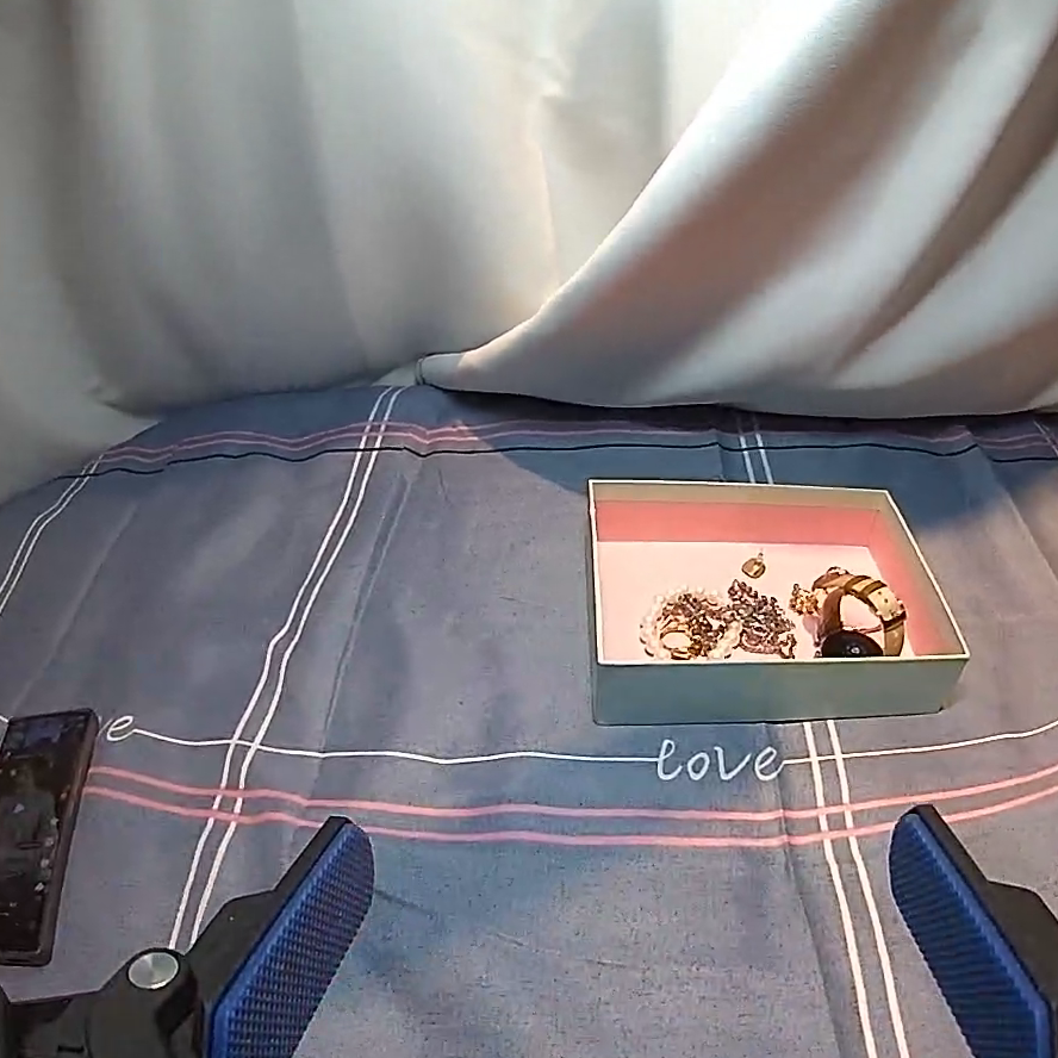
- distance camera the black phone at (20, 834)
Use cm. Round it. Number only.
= 28
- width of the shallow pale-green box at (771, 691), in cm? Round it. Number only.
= 21
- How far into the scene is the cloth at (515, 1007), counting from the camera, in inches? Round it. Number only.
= 10
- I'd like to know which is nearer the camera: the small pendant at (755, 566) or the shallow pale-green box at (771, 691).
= shallow pale-green box
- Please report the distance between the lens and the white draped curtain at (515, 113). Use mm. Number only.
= 412
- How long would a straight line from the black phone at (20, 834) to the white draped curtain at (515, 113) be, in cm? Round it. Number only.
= 54
